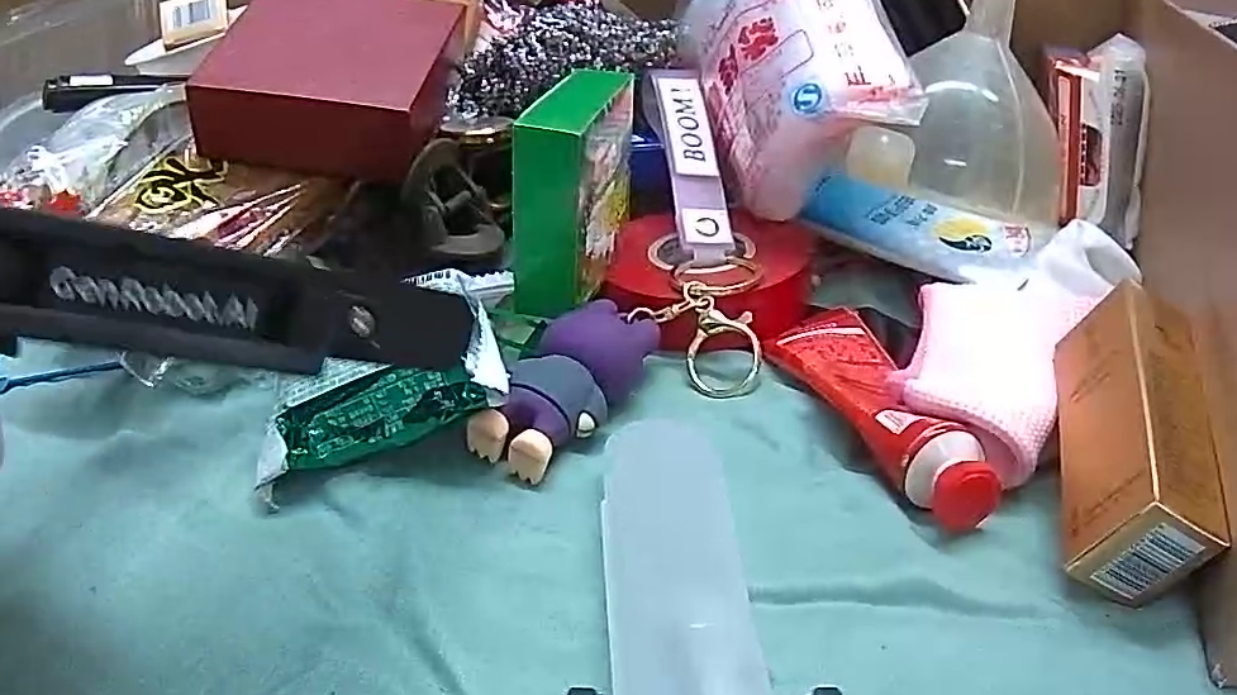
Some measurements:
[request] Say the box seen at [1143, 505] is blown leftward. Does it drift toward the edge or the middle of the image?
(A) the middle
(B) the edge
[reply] (A) the middle
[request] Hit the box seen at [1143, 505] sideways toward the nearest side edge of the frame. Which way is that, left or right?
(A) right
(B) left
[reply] (A) right
